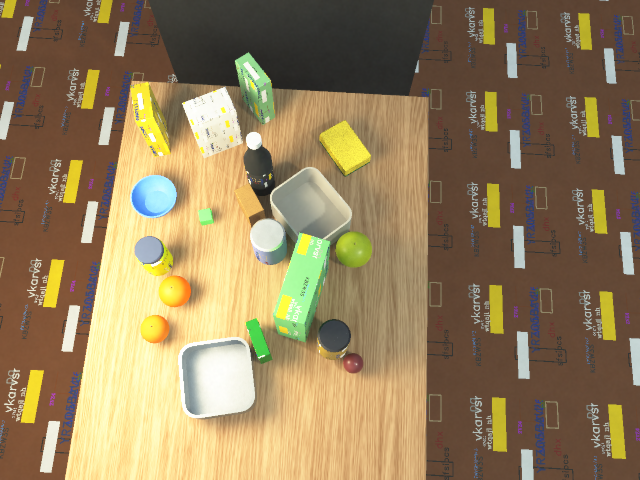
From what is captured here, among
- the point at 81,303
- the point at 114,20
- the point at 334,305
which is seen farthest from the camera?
the point at 114,20

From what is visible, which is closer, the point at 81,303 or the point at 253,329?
the point at 253,329

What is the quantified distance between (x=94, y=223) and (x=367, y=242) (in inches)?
46.60

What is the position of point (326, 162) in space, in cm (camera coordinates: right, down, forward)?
(1.5, -18.2, 154.7)

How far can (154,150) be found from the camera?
4.974 ft

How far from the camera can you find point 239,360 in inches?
55.08

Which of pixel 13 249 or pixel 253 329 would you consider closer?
pixel 253 329

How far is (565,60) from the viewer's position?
2442 millimetres

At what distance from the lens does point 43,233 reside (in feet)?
7.260

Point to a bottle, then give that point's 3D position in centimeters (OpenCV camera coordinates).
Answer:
[258, 166], at (-12.9, -15.4, 137.6)

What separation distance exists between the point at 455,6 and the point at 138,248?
1.711m

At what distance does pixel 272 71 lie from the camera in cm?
204.0

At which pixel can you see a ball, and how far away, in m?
[353,363], 1.360 m

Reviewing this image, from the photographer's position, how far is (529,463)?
6.562 feet

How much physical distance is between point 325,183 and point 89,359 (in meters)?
0.632

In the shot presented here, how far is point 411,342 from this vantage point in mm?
1417

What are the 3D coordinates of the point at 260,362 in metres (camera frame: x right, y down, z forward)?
(-0.124, 0.256, 1.373)

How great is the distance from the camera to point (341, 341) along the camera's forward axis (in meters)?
1.294

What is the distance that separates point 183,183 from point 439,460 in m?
1.152
